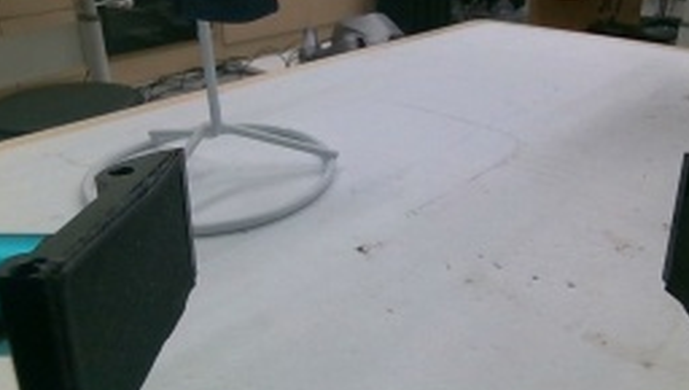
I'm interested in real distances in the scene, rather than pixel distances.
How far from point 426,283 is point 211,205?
124 mm

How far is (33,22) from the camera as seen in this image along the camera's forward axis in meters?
2.31

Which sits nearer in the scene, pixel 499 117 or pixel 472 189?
pixel 472 189

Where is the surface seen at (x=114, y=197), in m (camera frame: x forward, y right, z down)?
(0.084, -0.032, 0.000)

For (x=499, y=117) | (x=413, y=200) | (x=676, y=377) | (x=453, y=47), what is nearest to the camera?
(x=676, y=377)

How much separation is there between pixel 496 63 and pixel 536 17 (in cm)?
195.9

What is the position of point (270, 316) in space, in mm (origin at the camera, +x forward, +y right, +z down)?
(225, -27, 45)

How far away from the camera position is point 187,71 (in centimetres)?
293.3

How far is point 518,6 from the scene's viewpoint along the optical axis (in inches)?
140.66

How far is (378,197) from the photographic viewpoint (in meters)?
0.31

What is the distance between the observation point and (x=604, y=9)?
2298mm

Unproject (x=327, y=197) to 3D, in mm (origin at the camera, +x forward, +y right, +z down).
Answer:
(308, -9, 1)

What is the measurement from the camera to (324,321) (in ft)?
0.72

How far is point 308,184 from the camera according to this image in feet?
1.06

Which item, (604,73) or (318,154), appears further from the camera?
(604,73)

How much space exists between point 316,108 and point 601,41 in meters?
0.36

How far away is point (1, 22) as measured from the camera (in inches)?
89.74

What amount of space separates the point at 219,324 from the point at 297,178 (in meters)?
0.12

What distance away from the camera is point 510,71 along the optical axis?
51.7 cm

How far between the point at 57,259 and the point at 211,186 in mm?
258

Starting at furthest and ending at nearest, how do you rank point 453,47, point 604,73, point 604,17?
point 604,17, point 453,47, point 604,73

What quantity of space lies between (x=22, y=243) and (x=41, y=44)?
79.23 inches
